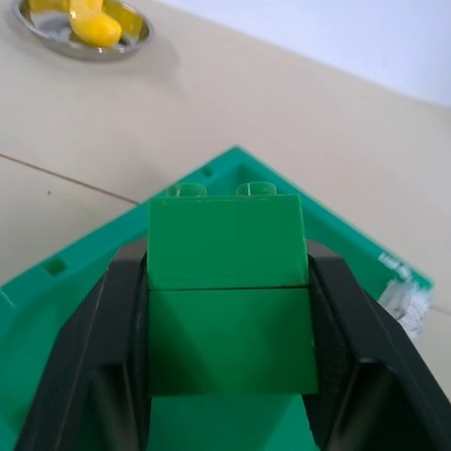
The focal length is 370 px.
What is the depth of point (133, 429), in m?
0.062
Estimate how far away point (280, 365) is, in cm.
7.0
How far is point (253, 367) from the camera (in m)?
0.071
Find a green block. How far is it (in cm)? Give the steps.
Location: (218, 342)
Opposite edges: (231, 290), (233, 393)
Size in pixels = sqrt((233 - 231)**2 + (393 - 290)**2) = 103 px
Real size ~ 1.9 cm
Depth = focal length * real size / size in pixels = 370 * 1.9 / 103 = 6.8 cm
